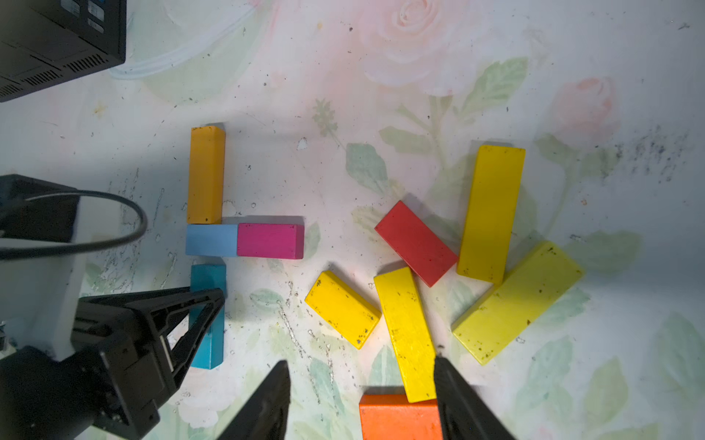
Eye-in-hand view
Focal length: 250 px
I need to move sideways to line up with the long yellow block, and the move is 3.9 centimetres to the right.
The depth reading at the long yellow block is 18.7 centimetres.
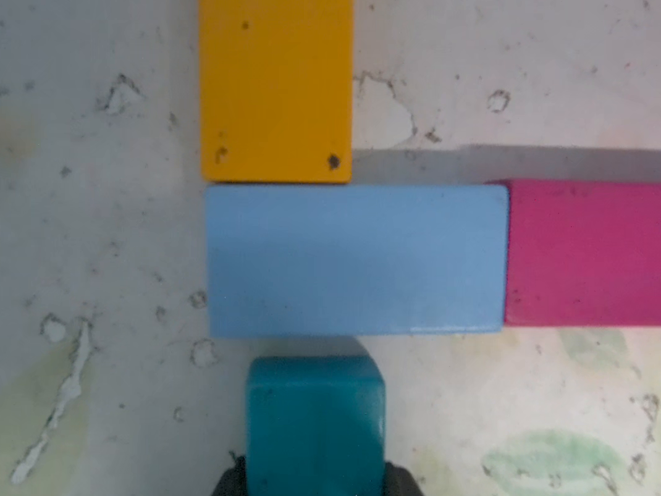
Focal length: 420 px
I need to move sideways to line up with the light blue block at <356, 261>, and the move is 0.7 centimetres to the right.
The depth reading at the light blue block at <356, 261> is 8.0 centimetres.
